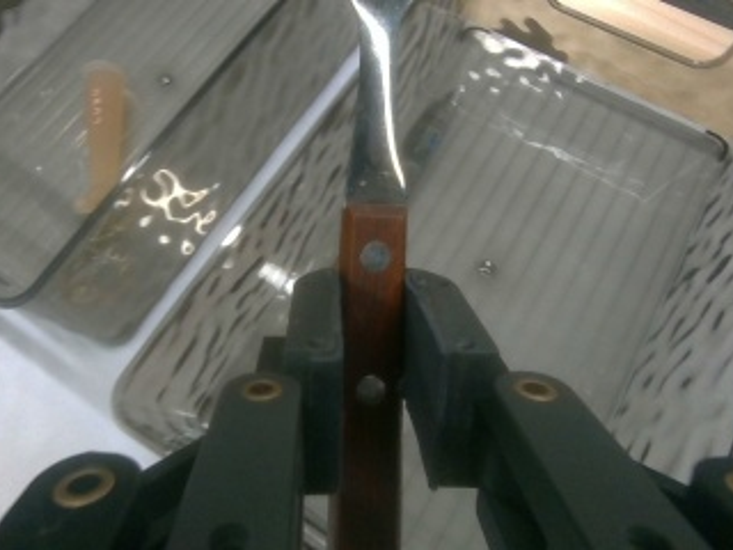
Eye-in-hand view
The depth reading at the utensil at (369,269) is 3.4 inches.
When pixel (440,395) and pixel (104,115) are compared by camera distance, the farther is pixel (104,115).
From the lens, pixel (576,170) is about 10.2 inches away.
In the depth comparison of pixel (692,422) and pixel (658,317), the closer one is pixel (692,422).
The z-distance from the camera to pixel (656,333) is 8.8 inches.
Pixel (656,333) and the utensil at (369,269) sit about 7.3 inches from each other.
